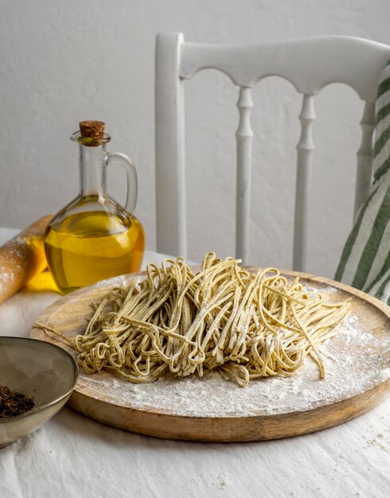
**How wide does the hand have to open to take the bottle handle in centimetres? Number only.**
3.4

**If I'm looking through this camera, how far away is the bottle neck in centimetres? Number only.**
115.5

**the bottle neck how wide
Answer in centimetres. Number only.**
2.7

**is the glass oil bottle thinner than 5 centimeters across
Answer yes or no.**
no

**How long is the fresh pasta noodle please in centimetres? Number only.**
28.4

**How long is the bottle handle, measured along its longest visible side in centimetres? Number only.**
6.9

